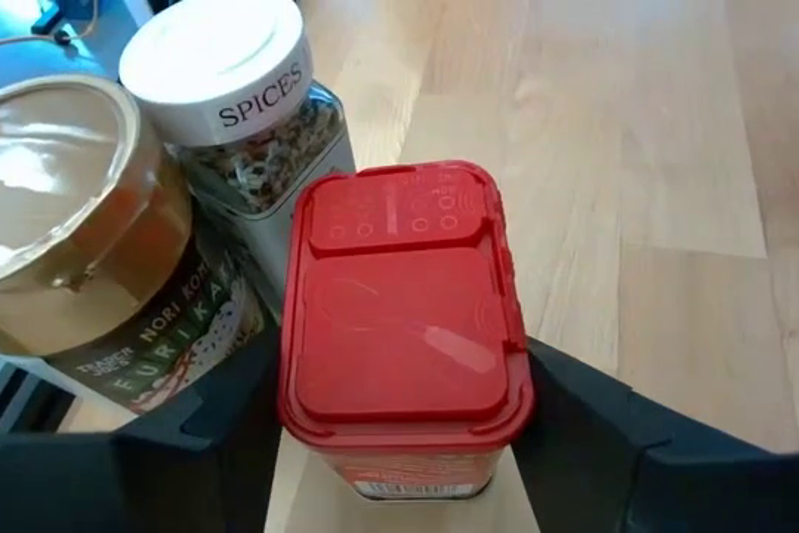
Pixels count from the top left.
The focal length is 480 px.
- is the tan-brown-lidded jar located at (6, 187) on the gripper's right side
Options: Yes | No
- No
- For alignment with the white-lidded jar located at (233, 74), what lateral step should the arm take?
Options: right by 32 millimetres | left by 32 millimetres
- left by 32 millimetres
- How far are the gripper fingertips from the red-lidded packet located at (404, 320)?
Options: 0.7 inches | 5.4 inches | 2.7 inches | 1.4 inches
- 0.7 inches
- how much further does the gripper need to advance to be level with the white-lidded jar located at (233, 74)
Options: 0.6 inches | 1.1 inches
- 0.6 inches
